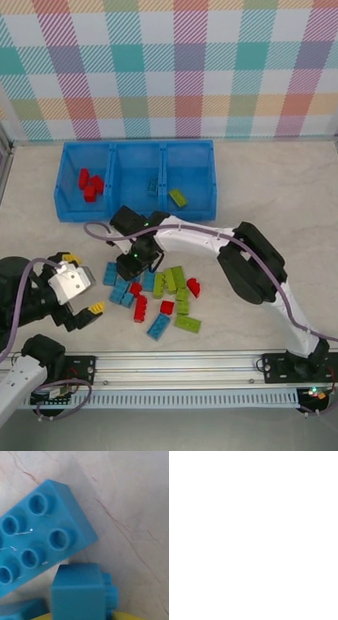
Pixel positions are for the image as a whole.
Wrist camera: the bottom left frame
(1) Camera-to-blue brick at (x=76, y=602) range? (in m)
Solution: It's about 0.067m away.
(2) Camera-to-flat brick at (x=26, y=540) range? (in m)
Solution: It's about 0.085m away.
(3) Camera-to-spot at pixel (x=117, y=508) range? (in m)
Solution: It's about 0.091m away.
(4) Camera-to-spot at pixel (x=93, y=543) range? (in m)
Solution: It's about 0.097m away.
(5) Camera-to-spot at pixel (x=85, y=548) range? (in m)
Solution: It's about 0.098m away.
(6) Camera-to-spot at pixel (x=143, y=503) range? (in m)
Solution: It's about 0.088m away.
